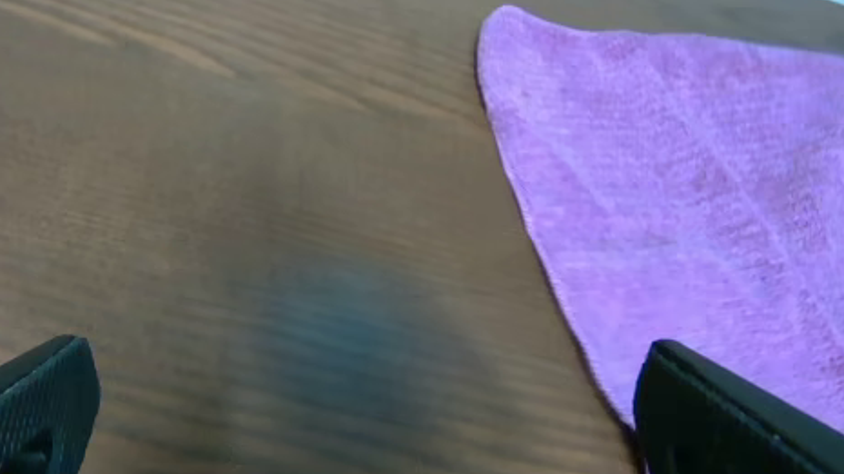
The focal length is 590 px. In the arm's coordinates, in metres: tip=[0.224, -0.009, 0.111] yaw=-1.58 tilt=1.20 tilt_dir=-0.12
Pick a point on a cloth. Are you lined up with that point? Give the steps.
Cloth: pixel (723, 222)
Where the gripper would land, going straight down: below the picture
Gap right in the picture ≈ 0.258 m
Gap up in the picture ≈ 0.165 m
Picture right, in the arm's axes = (cos(yaw), sin(yaw)) = (cos(-1.58), sin(-1.58)) = (-0.009, -1.000)
Picture up, in the arm's axes = (-sin(yaw), cos(yaw)) = (1.000, -0.009)
Move = gap right * picture right + gap up * picture up = 0.258 * (-0.009, -1.000) + 0.165 * (1.000, -0.009) = (0.163, -0.259) m
Target = tip + move = (0.224, -0.009) + (0.163, -0.259) = (0.387, -0.268) m
Length of the move = sqrt(0.163^2 + (-0.259)^2) = 0.306 m
Lined up (within 0.02 m)? 0.306 >= 0.02, so no
